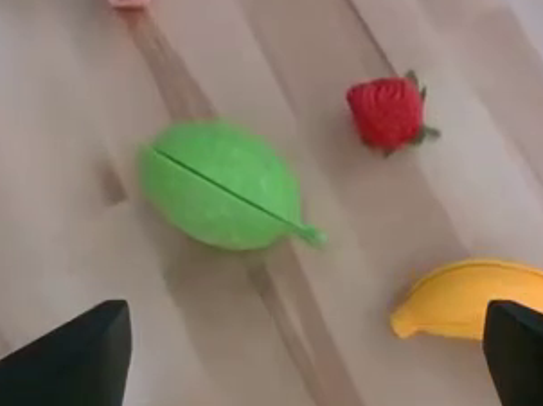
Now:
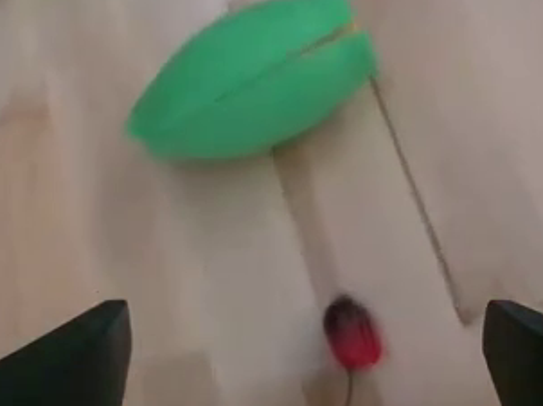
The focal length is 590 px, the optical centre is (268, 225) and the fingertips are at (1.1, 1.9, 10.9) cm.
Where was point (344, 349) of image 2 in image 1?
out of view
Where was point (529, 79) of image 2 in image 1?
[29, 171]
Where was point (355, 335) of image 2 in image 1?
out of view
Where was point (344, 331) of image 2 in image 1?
out of view
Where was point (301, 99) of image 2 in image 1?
out of view
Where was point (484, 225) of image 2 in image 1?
out of view
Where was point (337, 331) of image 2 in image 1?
out of view
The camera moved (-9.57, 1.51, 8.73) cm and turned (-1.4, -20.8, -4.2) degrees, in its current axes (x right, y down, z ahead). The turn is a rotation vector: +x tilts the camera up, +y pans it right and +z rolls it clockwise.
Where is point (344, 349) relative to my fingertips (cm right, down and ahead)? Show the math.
In image 1: out of view, so can't triangulate
Depth ≈ 18.5 cm
Right of the camera = (x − centre x) × depth ÷ focal length = (344 − 268) × 18.5 ÷ 590 = 2.4 cm
Down from the camera = (y − centre y) × depth ÷ focal length = (349 − 225) × 18.5 ÷ 590 = 3.9 cm
From the fingertips = (right, down, depth) − fingertips = (2.4, 3.9, 18.5) − (1.1, 1.9, 10.9) = (1.3, 2.0, 7.6) cm
Between the fingers? no
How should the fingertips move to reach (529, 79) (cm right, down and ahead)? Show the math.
In image 1: (29, 171)
Lens distortion: small
Corrected for the turn = (29, 171) rotated by (1.4, 20.8, 4.2) degrees = (259, 152)
Shift in x = 259 − 529 = -270 px
Pixels from centre = 259 − 268 = -9 px
Depth = (focal length × move right − pixels from centre × move ahead) ÷ shift = (590 × (-9.57) − (-9) × 8.73) ÷ (-270) = (-5646.3 − (-78.57)) ÷ (-270) = -5567.73 ÷ (-270) = 20.6 cm
Right of the camera = (x − centre x) × depth ÷ focal length = (529 − 268) × 20.6 ÷ 590 = 9.1 cm
Down from the camera = (y − centre y) × depth ÷ focal length = (79 − 225) × 20.6 ÷ 590 = -5.1 cm
From the fingertips = (right, down, depth) − fingertips = (9.1, -5.1, 20.6) − (1.1, 1.9, 10.9) = (8.0, -7.0, 9.7) cm
Between the fingers? no
